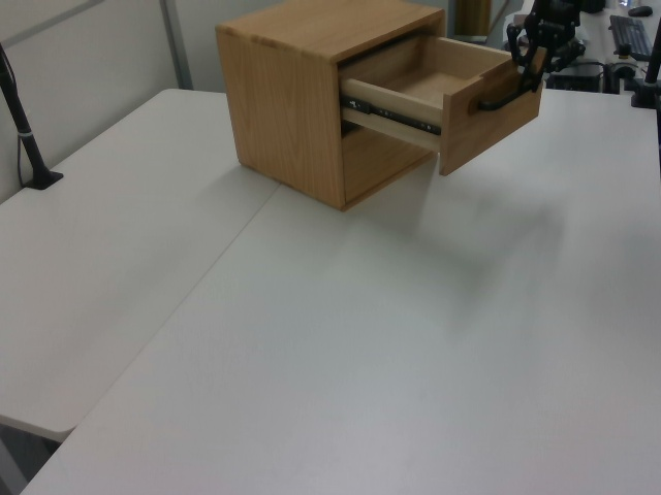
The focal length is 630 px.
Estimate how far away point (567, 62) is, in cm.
104.6
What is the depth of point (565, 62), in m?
1.047
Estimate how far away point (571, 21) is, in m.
0.998
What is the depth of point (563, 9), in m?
0.985
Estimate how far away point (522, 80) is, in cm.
108.4
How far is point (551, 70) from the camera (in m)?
1.066
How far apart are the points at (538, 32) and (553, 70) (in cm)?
7.3
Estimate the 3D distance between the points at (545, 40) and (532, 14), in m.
0.048
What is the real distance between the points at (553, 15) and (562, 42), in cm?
5.8
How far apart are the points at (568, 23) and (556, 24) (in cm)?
2.5
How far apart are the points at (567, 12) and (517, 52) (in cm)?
10.0
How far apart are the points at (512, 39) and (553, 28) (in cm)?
6.4
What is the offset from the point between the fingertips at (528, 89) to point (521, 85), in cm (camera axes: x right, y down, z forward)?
-1.6, -0.4, -1.1
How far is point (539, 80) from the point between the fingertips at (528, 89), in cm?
2.8
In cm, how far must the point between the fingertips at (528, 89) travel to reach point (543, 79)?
3.1
